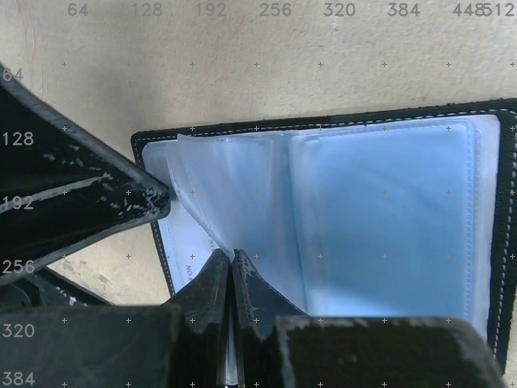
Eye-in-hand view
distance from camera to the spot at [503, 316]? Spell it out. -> thirteen centimetres
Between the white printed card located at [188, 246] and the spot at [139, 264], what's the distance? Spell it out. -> six centimetres
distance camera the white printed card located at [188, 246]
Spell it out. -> seventeen centimetres
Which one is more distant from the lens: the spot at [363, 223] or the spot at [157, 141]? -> the spot at [157, 141]
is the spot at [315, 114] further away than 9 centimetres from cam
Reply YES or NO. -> YES
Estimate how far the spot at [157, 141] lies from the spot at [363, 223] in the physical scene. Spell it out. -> ten centimetres
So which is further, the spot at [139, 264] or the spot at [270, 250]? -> the spot at [139, 264]
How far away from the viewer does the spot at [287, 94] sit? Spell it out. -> fourteen centimetres
